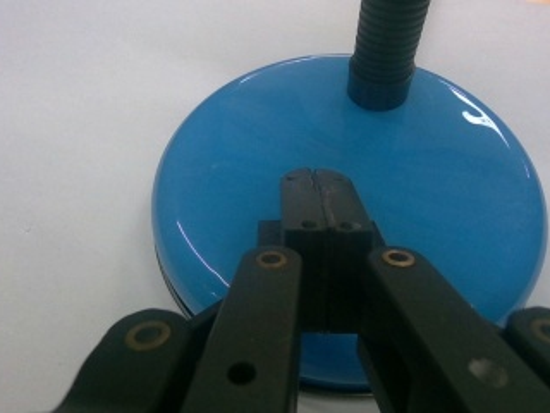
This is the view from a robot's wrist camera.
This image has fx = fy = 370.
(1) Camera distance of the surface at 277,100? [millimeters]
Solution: 148mm
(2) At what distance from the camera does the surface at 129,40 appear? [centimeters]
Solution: 22.4cm
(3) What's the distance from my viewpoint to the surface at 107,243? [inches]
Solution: 5.7in
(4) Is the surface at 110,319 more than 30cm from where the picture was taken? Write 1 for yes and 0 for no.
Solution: 0
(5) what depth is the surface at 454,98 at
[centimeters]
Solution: 14.7cm
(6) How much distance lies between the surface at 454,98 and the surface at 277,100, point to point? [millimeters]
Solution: 71mm
